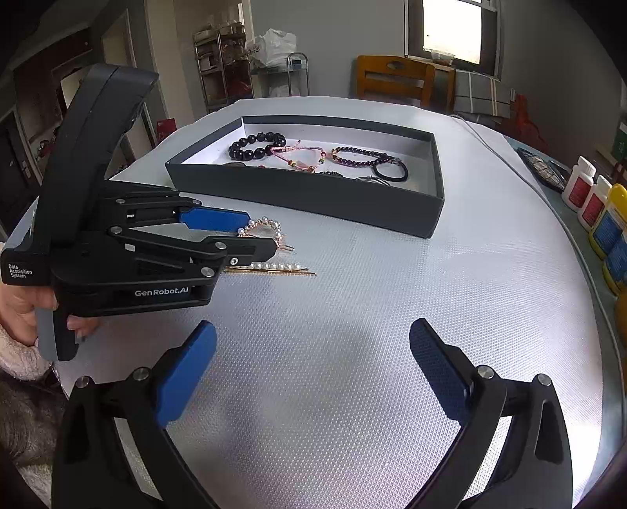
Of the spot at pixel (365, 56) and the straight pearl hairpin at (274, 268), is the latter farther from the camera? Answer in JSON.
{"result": false}

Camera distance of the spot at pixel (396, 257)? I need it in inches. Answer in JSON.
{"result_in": 6.9}

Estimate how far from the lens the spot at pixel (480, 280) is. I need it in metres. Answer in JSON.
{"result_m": 0.153}

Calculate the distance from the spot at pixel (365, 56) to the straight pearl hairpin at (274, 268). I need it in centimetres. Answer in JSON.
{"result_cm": 133.4}

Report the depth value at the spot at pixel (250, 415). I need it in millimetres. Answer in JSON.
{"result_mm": 106}

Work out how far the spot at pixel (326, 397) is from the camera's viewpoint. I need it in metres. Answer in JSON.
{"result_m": 0.112}

